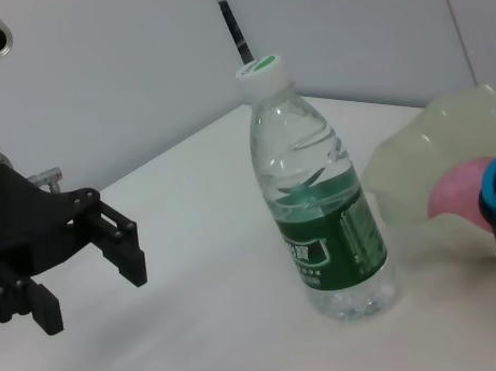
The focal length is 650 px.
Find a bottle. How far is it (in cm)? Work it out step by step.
Pixel: (321, 205)
Edge pixels: (258, 60), (364, 316)
Span in the image = √((364 - 258)² + (316 - 60)²) = 277 px
True span ≈ 18.2 cm
Distance = focal length × true span / span in the image = 650 × 18.2 / 277 = 42.7 cm
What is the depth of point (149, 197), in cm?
80.7
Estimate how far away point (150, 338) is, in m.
0.52
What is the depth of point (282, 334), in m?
0.45
